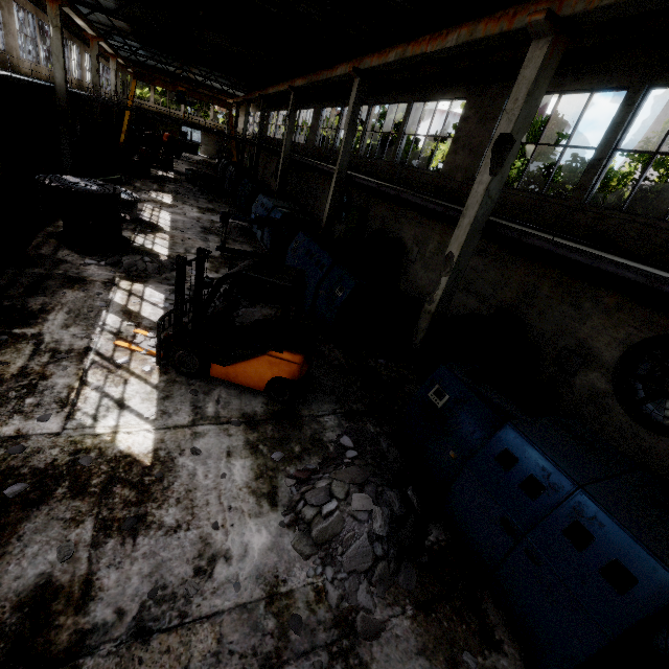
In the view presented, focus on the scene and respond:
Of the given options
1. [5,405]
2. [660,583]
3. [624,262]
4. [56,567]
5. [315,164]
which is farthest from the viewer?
[315,164]

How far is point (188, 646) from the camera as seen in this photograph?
317 cm

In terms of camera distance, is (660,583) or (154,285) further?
(154,285)

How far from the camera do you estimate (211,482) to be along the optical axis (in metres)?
4.70

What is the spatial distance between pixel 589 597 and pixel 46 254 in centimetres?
1332

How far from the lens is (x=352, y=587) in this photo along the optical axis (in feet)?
13.0

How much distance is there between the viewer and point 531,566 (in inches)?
153

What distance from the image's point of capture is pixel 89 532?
3785 millimetres

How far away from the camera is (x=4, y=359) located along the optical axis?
5711mm

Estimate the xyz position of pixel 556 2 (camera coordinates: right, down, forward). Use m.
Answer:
(4.34, -6.49, 6.54)

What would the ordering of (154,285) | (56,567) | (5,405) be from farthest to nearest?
(154,285)
(5,405)
(56,567)

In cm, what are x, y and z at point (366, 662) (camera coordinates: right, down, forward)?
(32, 334, 341)

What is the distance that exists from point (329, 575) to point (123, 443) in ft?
11.1

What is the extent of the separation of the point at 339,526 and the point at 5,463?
4.30 metres

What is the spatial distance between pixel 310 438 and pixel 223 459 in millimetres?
1522

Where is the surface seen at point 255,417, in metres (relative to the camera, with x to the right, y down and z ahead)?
(-1.42, 1.49, 6.01)

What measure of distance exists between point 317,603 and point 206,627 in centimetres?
116

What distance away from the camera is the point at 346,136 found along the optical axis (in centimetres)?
1457

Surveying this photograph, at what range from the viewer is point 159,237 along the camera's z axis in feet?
43.4

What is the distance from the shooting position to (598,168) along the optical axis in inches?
332

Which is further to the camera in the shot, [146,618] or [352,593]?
[352,593]

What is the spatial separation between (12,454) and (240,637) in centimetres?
370

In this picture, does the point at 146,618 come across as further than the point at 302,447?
No
